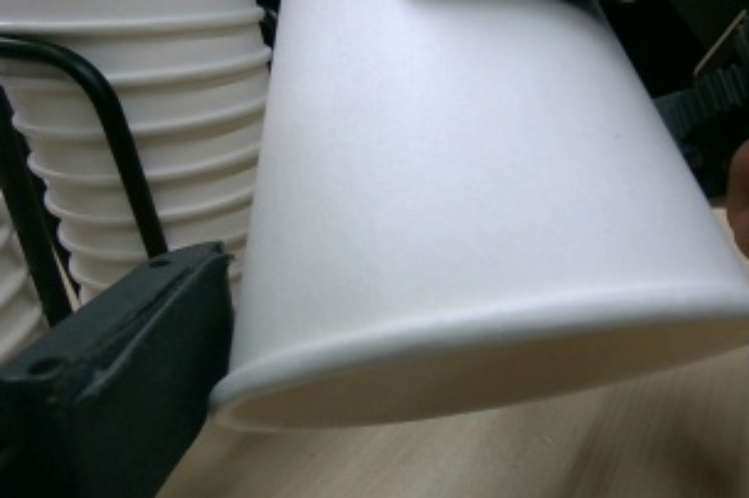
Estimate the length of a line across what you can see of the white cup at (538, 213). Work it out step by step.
Real size ≈ 6.7 cm
Opposite edges: (260, 165), (731, 247)
Size in pixels = √((731 - 260)² + (247 - 165)²) = 478 px
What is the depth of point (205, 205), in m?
0.18
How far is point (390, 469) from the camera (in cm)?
17.3
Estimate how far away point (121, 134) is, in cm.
15.3
